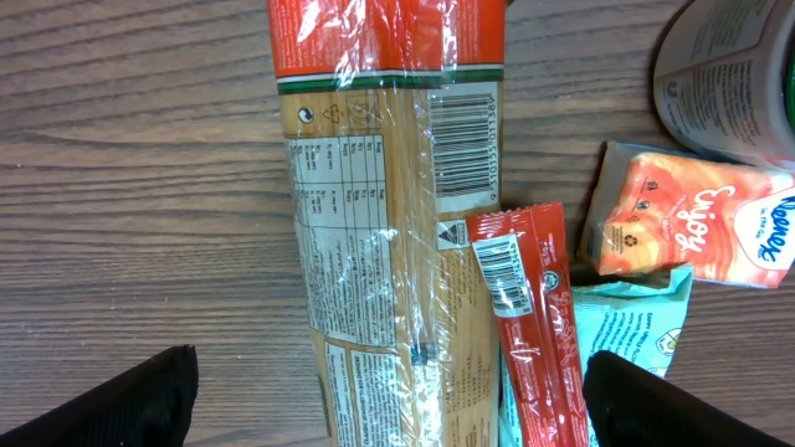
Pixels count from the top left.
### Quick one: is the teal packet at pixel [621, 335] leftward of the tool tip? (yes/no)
no

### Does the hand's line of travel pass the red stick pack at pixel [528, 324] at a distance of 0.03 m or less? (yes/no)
no

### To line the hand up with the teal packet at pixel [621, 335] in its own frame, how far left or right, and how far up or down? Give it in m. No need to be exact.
The in-plane displacement from the gripper axis to the teal packet at pixel [621, 335] amounts to 0.09 m to the right and 0.04 m down.

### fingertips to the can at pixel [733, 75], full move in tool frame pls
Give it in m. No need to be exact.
The TCP reaches the can at pixel [733, 75] after a tool-frame translation of 0.10 m to the right, 0.06 m up and 0.05 m forward.

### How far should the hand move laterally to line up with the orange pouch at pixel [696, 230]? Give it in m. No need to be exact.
Roughly 0.12 m to the right.

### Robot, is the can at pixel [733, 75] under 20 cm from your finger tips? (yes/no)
yes

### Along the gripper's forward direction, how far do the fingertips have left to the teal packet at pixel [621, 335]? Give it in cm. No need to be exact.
Something like 6 cm.

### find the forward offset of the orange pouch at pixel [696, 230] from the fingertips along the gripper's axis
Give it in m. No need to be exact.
About 0.07 m, forward only.

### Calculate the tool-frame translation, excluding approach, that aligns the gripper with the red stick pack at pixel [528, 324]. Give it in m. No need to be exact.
Move the gripper 0.05 m to the right and 0.03 m down.

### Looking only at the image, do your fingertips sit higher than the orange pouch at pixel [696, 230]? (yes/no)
No.

